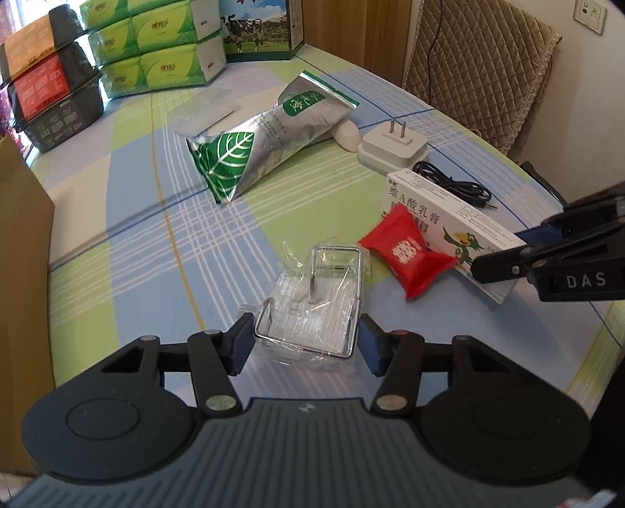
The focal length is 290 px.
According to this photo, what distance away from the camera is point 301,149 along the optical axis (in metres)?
0.308

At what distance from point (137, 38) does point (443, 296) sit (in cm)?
59.0

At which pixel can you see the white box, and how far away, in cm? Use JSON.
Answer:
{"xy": [441, 211], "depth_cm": 18.6}

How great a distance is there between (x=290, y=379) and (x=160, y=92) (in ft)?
1.759

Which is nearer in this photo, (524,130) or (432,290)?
(432,290)

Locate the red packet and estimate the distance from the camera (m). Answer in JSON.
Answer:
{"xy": [406, 258], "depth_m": 0.190}

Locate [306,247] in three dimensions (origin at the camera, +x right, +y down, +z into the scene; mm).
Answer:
(0, -1, 231)

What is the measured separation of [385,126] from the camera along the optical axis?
28.0 cm

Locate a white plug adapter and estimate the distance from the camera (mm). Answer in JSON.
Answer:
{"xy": [395, 147], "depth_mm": 263}

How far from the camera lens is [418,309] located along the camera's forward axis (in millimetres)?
194

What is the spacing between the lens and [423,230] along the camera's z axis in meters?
0.207

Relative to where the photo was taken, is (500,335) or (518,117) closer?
(500,335)

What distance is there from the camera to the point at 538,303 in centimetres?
18.4

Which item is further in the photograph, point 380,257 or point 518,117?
point 518,117

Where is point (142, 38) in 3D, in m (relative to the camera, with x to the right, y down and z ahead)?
(-0.287, -0.367, 0.349)

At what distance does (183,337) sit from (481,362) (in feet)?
0.604

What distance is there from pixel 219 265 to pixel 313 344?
12.1 centimetres

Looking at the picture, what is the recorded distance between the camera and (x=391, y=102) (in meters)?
0.372

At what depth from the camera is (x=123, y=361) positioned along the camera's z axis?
0.075m

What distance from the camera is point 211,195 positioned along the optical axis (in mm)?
271
